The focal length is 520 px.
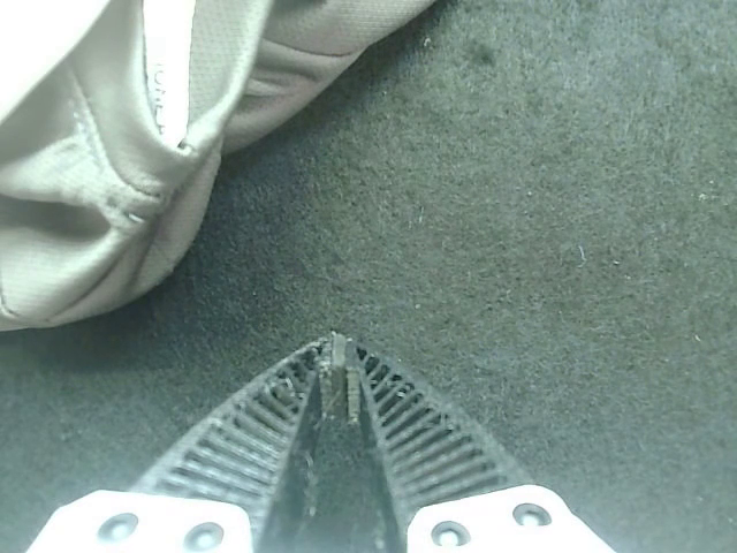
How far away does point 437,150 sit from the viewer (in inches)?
5.80

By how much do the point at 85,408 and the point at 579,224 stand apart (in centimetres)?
14.8

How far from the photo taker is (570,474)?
137 millimetres

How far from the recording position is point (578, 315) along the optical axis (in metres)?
0.140

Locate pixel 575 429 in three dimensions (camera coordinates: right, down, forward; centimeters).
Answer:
(5.1, 4.0, 13.8)

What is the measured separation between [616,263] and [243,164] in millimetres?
109

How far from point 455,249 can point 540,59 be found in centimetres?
6.0

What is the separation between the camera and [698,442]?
0.137m

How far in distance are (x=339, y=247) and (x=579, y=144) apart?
0.073m

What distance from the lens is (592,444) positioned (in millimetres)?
137

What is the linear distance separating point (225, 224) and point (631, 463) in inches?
5.07

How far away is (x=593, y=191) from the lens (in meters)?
0.143

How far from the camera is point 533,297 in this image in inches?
5.57

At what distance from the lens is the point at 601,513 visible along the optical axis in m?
0.136

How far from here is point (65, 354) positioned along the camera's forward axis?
0.494 ft

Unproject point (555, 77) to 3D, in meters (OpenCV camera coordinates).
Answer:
(0.049, -0.057, 0.148)

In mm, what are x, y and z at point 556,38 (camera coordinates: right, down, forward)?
(50, -67, 148)

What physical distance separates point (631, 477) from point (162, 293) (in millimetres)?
137
